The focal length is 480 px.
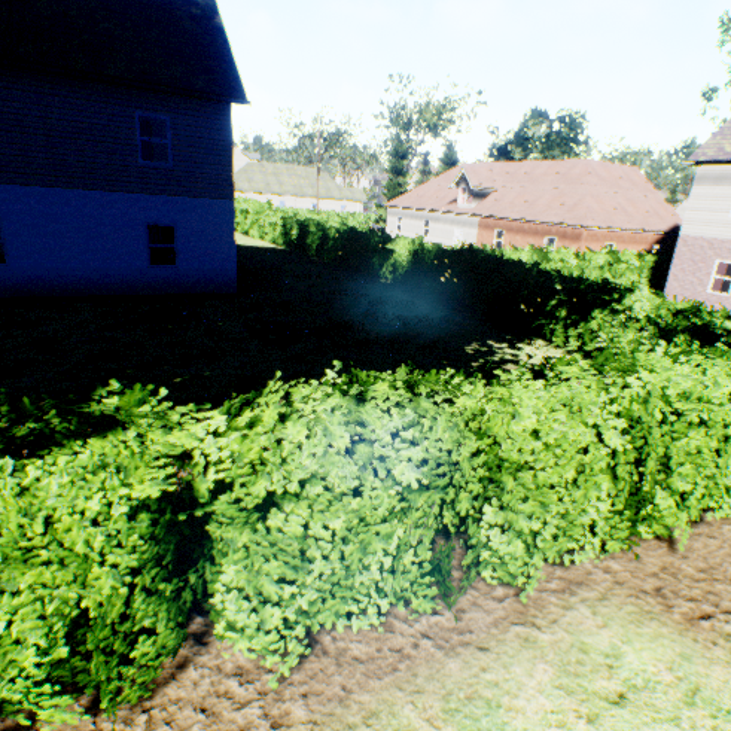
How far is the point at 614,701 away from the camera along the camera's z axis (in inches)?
160

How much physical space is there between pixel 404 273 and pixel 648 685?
20.5 metres

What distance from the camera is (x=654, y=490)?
5301 mm

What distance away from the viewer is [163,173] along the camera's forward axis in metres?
17.0

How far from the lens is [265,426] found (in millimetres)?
4139

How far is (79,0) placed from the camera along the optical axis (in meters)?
16.9

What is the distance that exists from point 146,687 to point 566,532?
13.4 ft

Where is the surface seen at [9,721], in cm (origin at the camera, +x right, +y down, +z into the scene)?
(-271, 273, 385)

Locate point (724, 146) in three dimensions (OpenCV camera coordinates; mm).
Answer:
(17004, -10359, 21434)

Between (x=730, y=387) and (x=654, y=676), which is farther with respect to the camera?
(x=730, y=387)

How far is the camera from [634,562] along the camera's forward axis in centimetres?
573

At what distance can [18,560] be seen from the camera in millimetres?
3281

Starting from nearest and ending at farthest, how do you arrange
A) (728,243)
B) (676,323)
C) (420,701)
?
(420,701), (676,323), (728,243)

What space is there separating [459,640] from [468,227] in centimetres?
3691

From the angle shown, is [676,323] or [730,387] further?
[676,323]

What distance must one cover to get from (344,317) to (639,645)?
1330 cm

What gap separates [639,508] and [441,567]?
9.56ft

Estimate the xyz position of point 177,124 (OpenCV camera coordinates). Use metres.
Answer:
(-6.37, -8.28, 16.74)

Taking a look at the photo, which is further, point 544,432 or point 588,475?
point 588,475

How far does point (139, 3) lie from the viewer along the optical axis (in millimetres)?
18028

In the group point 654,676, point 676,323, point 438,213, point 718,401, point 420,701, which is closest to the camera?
point 420,701

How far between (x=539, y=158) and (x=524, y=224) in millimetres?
18810

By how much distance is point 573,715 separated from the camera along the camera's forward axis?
3.96 meters
